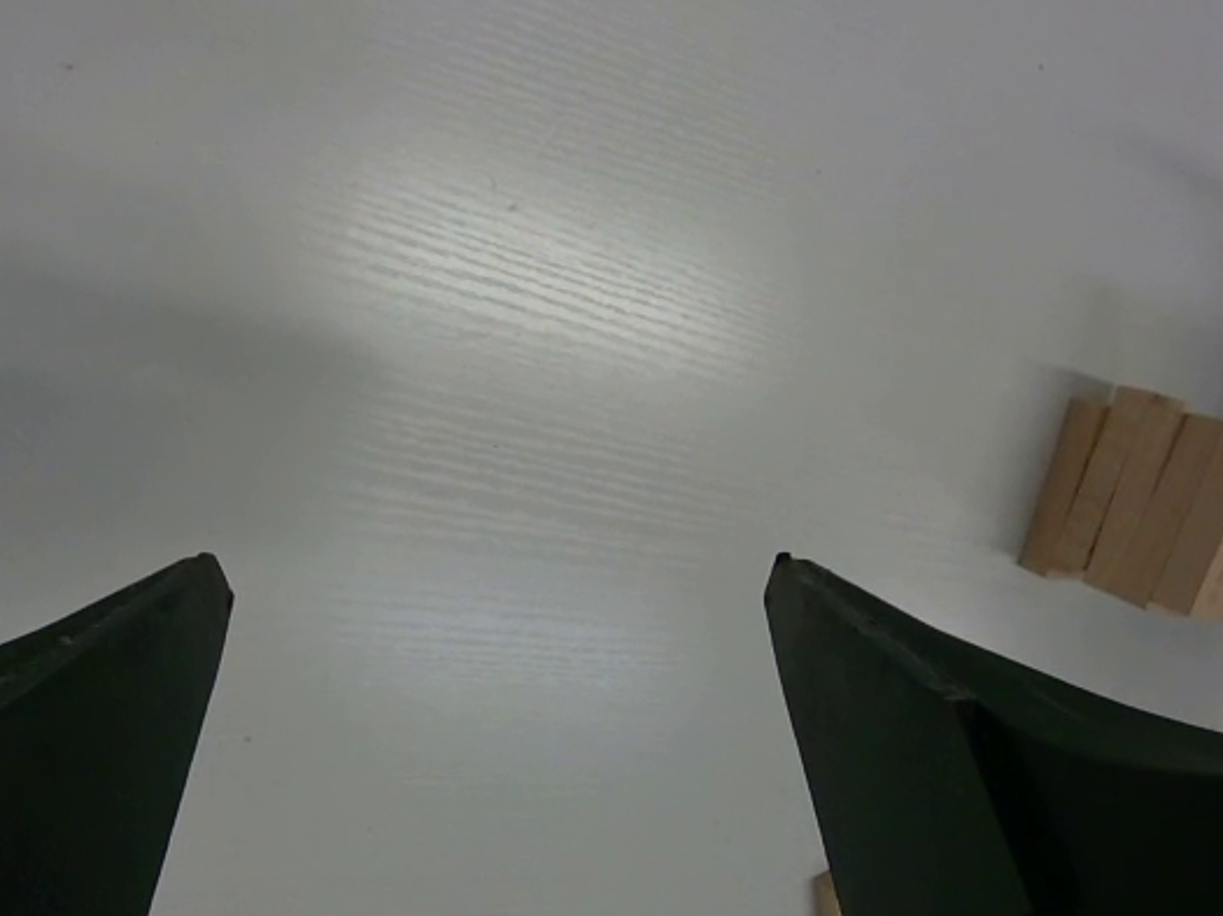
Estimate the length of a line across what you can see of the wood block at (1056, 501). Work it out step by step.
Actual size ~ 7.4 cm
Opposite edges: (1033, 572), (1090, 399)
Size in the image = sqrt((1090 - 1033)**2 + (572 - 399)**2) = 182 px
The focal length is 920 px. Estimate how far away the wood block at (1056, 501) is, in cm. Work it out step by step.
Distance = focal length * actual size / size in the image = 920 * 7.4 / 182 = 37.4 cm
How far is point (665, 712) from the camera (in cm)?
33.8
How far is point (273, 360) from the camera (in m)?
0.25
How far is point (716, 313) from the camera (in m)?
0.30
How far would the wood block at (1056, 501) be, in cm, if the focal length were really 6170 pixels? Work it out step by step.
Distance = focal length * actual size / size in the image = 6170 * 7.4 / 182 = 250.9 cm
